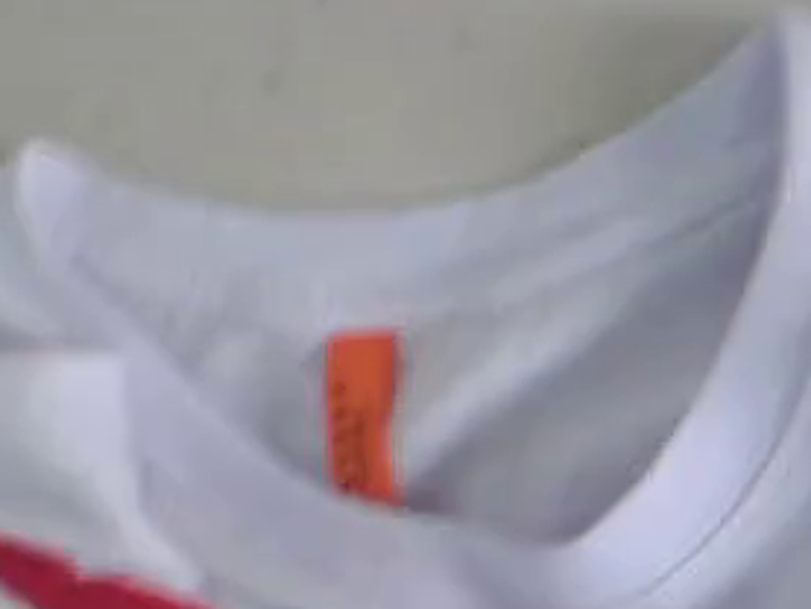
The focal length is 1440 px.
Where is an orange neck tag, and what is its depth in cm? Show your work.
Position in the image: (361, 358)
Opposite edges: (363, 332), (363, 496)
Size in the image = 496 - 332 = 164 px
Actual size ≈ 3.3 cm
Depth = focal length * actual size / size in the image = 1440 * 3.3 / 164 = 29.0 cm
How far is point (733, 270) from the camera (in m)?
0.270
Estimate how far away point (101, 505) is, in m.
0.292
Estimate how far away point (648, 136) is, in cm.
27.5
